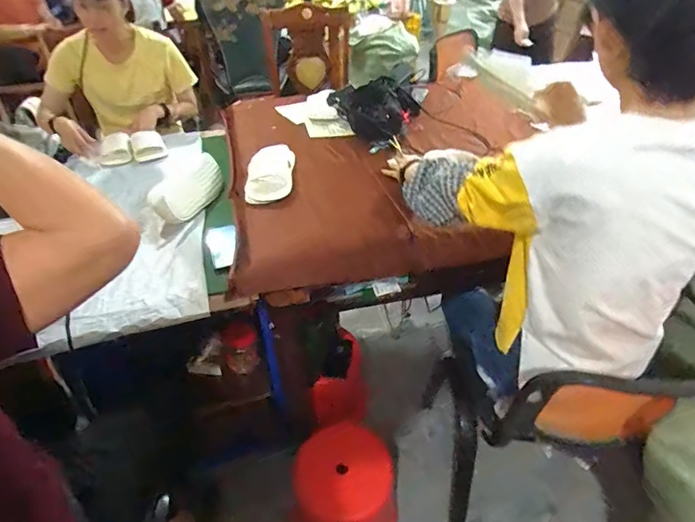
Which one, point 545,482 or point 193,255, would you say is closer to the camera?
point 193,255

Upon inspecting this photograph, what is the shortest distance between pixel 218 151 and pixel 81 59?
55.5cm

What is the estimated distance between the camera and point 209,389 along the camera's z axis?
1.179 meters

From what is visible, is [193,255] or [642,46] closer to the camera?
[642,46]

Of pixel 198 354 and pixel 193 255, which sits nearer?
pixel 193 255

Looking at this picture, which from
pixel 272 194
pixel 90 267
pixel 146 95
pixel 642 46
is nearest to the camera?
pixel 90 267

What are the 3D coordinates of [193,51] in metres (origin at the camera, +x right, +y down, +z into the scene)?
(-0.858, -1.165, 2.477)

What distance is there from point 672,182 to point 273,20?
1.886 metres

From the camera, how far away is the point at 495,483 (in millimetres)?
1268

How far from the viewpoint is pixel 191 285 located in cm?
95.7

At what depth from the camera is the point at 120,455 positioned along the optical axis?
1144 millimetres

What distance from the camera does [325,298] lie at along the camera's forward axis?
0.955m

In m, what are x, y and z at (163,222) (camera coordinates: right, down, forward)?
(-0.457, -0.097, 1.106)

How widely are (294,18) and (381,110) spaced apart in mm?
1051

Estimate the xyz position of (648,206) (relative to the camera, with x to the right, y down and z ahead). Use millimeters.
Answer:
(409, -74, 604)

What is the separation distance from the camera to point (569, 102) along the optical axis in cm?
88.9

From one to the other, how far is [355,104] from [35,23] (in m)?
1.851

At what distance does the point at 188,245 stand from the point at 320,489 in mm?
656

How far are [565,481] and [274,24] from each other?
82.10 inches

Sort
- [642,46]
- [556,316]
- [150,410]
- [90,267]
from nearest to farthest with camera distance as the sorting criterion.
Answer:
1. [90,267]
2. [642,46]
3. [556,316]
4. [150,410]

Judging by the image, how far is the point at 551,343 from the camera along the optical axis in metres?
0.811

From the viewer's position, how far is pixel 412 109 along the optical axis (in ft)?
4.525

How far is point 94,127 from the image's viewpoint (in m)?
1.724
